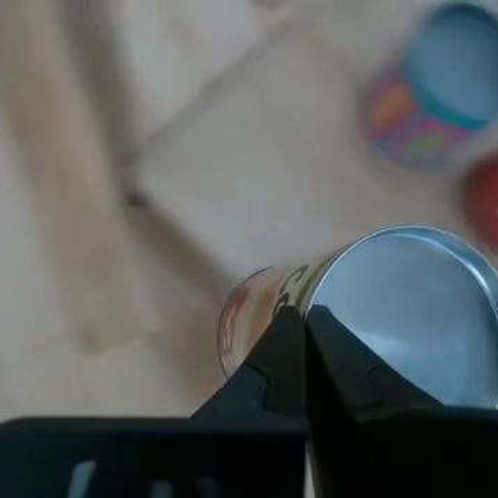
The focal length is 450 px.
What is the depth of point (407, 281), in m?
0.133
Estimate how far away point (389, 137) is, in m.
0.250
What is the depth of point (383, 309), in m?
0.130
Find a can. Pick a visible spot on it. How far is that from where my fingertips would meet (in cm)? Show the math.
Where the fingertips would meet: pixel (291, 328), depth ~ 10.9 cm
Can: pixel (446, 89), depth ~ 22.3 cm
Forward = object depth - fingertip depth = 22.3 - 10.9 = 11.4 cm
Right of the fingertips ~ 8.9 cm
Down from the fingertips ~ -10.0 cm
Straight-line distance = sqrt(forward**2 + right**2 + down**2) = sqrt(11.4**2 + 8.9**2 + (-10.0)**2) = 17.6 cm
